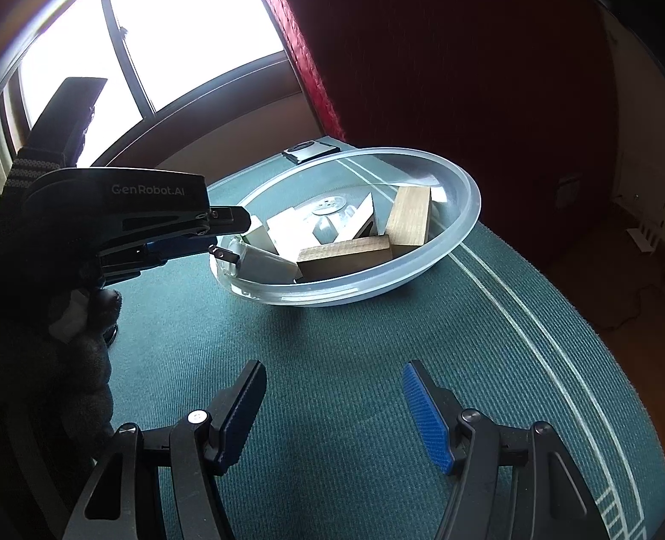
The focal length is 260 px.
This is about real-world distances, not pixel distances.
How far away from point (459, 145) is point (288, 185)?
462 millimetres

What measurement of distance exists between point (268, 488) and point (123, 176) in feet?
0.49

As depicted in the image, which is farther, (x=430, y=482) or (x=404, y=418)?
(x=404, y=418)

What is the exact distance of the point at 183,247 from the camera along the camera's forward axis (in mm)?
159

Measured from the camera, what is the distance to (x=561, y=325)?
0.350ft

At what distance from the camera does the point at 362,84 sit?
1.359 feet

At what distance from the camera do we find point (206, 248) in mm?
168

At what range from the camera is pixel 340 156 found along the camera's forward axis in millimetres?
292

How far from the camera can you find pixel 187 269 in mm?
270

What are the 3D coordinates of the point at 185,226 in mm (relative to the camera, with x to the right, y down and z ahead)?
(-70, -22, 111)

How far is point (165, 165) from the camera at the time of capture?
61.0cm

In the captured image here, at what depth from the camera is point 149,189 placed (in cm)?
7.7

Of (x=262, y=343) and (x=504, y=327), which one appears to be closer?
(x=504, y=327)

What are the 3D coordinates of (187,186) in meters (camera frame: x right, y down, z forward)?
(-0.060, -0.036, 0.094)

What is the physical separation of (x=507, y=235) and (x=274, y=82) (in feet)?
2.73

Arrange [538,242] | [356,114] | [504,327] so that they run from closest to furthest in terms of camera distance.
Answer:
[504,327] < [356,114] < [538,242]

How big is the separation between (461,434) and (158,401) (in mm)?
195
